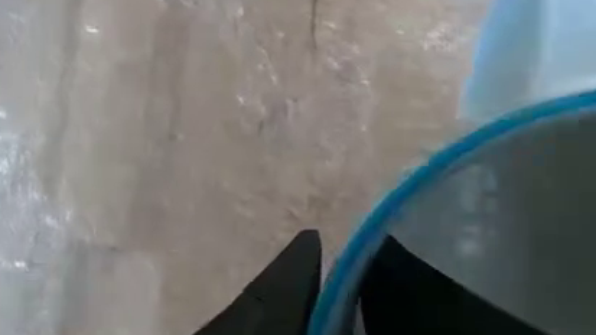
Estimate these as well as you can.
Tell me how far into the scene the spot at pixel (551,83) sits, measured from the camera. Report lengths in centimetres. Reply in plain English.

From the viewpoint of this photo, the spot at pixel (551,83) is 15.2 centimetres away.

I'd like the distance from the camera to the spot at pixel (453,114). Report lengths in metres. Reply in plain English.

From the viewpoint of this photo, the spot at pixel (453,114) is 0.156 metres away.

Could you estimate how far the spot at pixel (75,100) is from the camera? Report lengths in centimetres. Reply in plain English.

The distance from the camera to the spot at pixel (75,100) is 16.4 centimetres.

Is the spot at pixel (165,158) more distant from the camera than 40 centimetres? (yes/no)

No.

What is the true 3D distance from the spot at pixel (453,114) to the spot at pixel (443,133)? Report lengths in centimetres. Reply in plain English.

The spot at pixel (453,114) and the spot at pixel (443,133) sit about 0.7 centimetres from each other.

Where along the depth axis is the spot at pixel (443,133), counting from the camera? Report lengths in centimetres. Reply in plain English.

The z-distance from the camera to the spot at pixel (443,133) is 15.5 centimetres.

